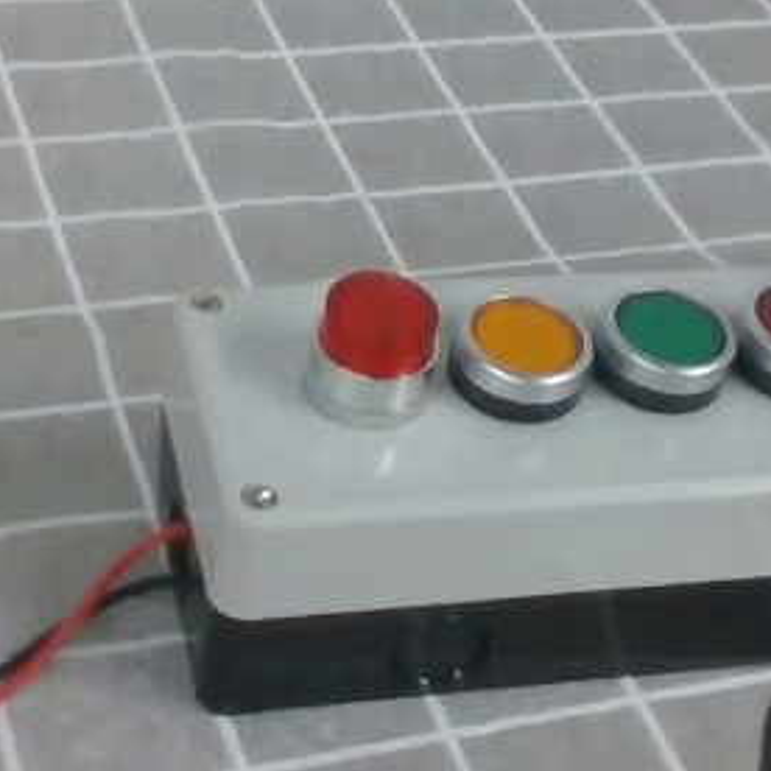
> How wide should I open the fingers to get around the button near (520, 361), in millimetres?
Approximately 27 millimetres.
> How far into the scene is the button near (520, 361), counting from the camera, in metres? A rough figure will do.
The button near (520, 361) sits about 0.35 metres away.
